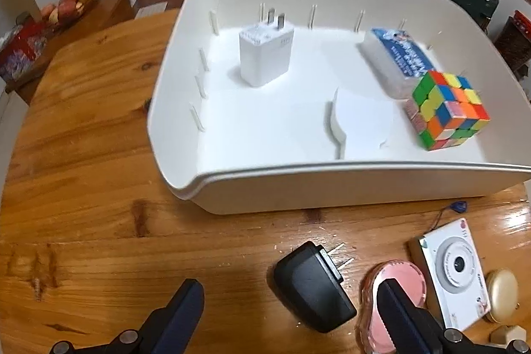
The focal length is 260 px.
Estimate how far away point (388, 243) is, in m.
0.19
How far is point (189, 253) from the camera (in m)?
0.18
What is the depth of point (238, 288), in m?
0.17
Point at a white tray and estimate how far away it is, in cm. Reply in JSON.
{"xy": [264, 148], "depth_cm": 20.2}
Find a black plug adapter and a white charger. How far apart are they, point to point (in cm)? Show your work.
Black plug adapter: at (307, 277), depth ≈ 15.6 cm
White charger: at (264, 42), depth ≈ 17.1 cm
Difference in the image plane ≈ 17.3 cm
Depth difference = 17.1 - 15.6 = 1.5 cm
Straight-line distance = √(difference in the image plane² + depth difference²) = √(17.3² + 1.5²) = 17.4 cm
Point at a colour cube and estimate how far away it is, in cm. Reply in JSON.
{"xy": [447, 113], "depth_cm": 17.2}
